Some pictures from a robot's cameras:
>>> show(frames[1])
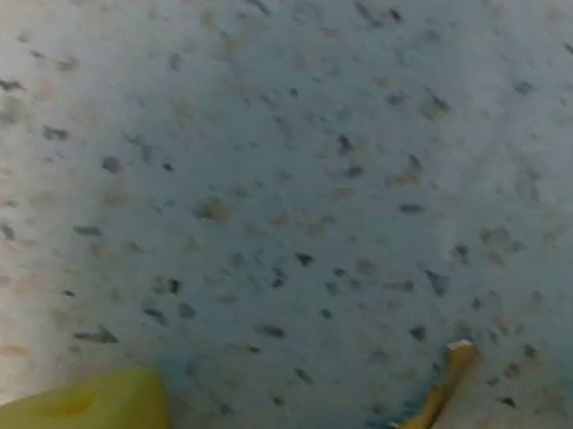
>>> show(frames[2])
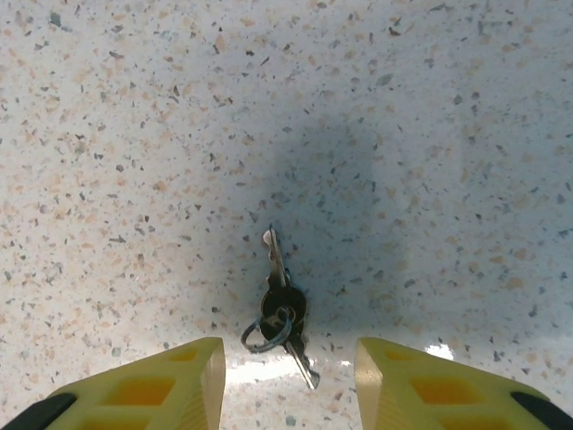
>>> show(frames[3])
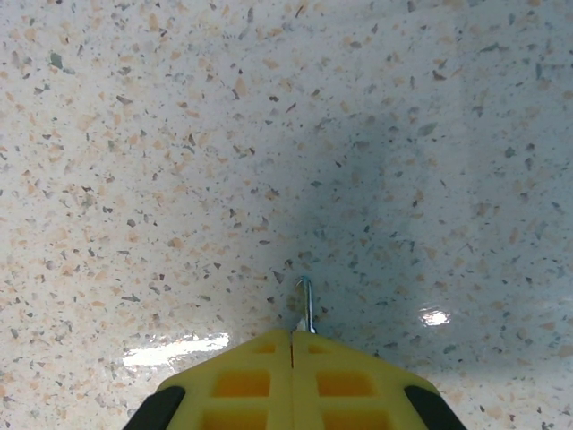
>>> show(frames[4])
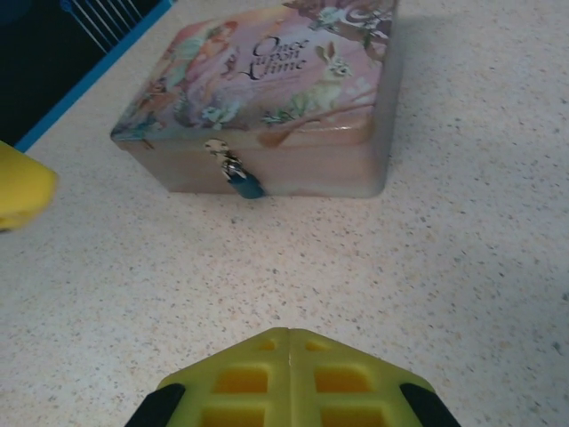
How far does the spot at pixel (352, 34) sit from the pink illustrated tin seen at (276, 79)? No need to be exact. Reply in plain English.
About 7 cm apart.
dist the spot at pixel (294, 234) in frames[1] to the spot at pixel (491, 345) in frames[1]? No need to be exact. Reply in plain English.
~3 cm
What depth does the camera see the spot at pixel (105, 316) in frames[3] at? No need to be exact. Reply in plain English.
10 cm or so.
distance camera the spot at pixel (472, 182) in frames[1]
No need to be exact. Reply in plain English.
Roughly 9 cm.
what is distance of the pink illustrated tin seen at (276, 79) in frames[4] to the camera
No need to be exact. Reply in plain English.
Roughly 28 cm from the viewpoint.
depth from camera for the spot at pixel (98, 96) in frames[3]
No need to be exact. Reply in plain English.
Somewhere near 9 cm.
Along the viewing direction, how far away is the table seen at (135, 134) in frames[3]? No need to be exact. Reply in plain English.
9 cm or so.
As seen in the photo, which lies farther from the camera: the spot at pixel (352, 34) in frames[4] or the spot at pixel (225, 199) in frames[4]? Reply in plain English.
The spot at pixel (225, 199) in frames[4] is further away.
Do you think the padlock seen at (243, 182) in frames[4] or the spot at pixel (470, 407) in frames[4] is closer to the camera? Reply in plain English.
The spot at pixel (470, 407) in frames[4] is the nearer one.
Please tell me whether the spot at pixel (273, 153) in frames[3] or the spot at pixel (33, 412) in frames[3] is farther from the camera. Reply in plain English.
The spot at pixel (33, 412) in frames[3], by depth.
